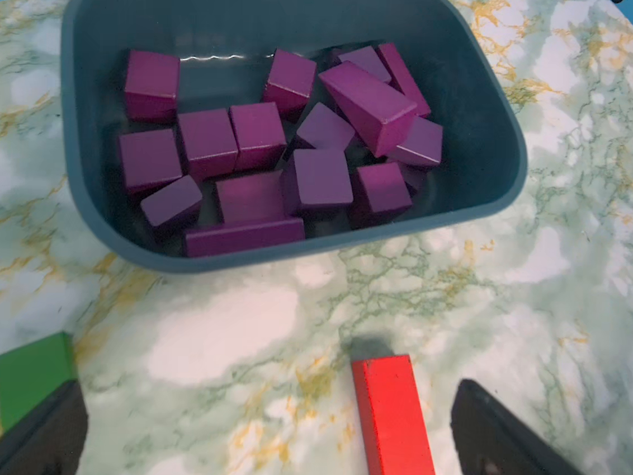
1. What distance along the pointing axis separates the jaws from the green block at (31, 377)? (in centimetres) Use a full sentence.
Along where the gripper points, the separation between its tips and the green block at (31, 377) is 4.9cm.
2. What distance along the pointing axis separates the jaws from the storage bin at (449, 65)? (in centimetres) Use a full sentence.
Along where the gripper points, the separation between its tips and the storage bin at (449, 65) is 20.6cm.
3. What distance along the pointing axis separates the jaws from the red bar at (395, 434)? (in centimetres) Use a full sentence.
Along where the gripper points, the separation between its tips and the red bar at (395, 434) is 5.5cm.
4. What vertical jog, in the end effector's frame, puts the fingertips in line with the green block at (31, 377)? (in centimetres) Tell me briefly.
Move the gripper 5.6cm down.
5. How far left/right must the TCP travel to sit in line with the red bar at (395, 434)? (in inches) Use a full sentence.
With respect to the gripper tips, the lateral displacement of the red bar at (395, 434) is 2.7in to the right.
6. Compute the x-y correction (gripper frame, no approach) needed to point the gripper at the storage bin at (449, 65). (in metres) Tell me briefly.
Shift 0.130m to the right and 0.040m up.
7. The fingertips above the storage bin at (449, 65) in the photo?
No.
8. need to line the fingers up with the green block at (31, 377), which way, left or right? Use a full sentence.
Relative to the gripper, the green block at (31, 377) is on the left.
